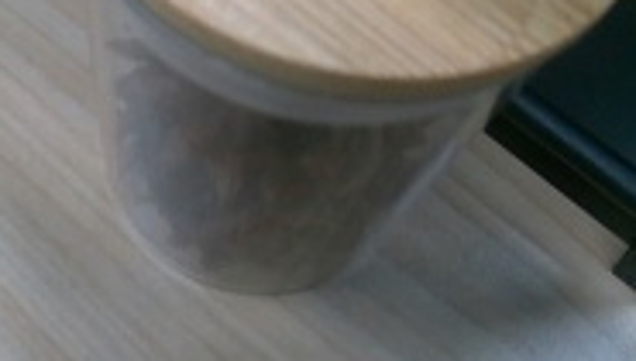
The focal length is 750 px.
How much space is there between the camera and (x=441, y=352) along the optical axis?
0.500 feet

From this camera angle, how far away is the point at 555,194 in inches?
6.75

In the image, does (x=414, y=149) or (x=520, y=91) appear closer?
(x=414, y=149)

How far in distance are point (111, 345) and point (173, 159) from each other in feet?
0.17

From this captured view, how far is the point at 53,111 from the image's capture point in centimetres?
15.3

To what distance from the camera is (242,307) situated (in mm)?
147

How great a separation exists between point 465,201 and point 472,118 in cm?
7.7

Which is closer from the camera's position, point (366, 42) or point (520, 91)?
point (366, 42)

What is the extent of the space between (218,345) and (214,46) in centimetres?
8.5

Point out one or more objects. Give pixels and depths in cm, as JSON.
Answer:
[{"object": "wooden lid", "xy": [321, 32], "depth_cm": 7.2}]

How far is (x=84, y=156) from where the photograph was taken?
15.1 cm

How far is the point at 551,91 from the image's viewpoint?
6.29 inches

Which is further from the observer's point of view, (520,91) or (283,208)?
(520,91)

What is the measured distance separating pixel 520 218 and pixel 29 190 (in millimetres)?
104

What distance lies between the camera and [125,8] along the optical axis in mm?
77

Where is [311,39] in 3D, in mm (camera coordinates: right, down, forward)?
(-1, -13, 72)

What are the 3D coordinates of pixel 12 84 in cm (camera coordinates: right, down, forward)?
(-6.6, -2.1, 15.4)

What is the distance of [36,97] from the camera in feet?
0.51
